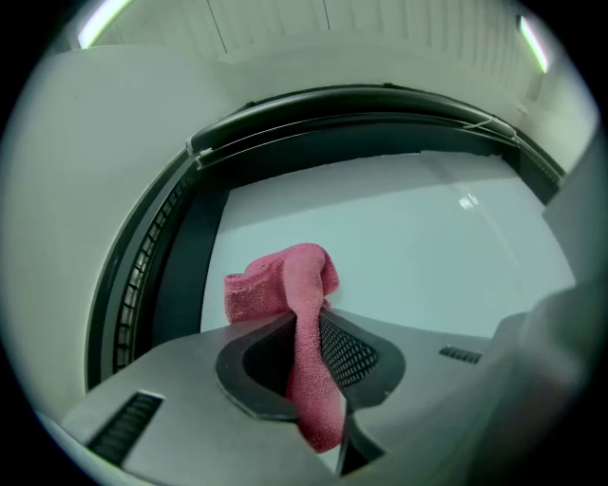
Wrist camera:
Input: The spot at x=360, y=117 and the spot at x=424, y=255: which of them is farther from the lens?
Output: spot at x=360, y=117
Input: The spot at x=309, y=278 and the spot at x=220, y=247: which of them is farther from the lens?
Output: spot at x=220, y=247
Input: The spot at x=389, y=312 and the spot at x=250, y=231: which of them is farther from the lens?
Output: spot at x=250, y=231
